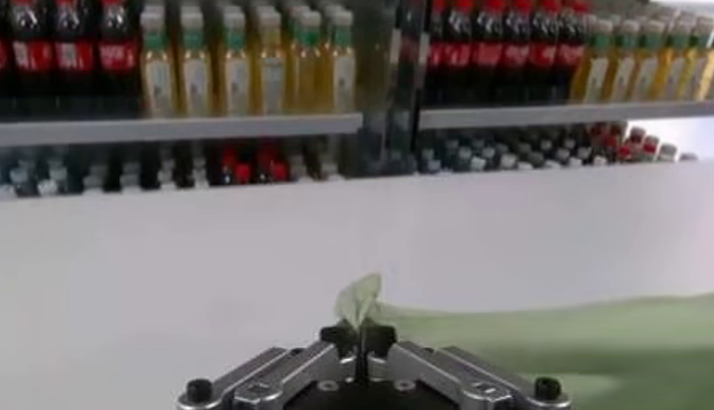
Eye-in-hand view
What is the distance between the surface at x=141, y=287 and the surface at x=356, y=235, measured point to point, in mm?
The distance is about 208 mm.

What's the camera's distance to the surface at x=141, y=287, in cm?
It's about 41.7 cm away.

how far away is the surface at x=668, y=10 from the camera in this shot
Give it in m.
I'd estimate 1.428 m.

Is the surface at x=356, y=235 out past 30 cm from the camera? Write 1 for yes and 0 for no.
1

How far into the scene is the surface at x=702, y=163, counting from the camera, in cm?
I'd say 79.5 cm.

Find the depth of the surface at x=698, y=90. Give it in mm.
Approximately 1388 mm.

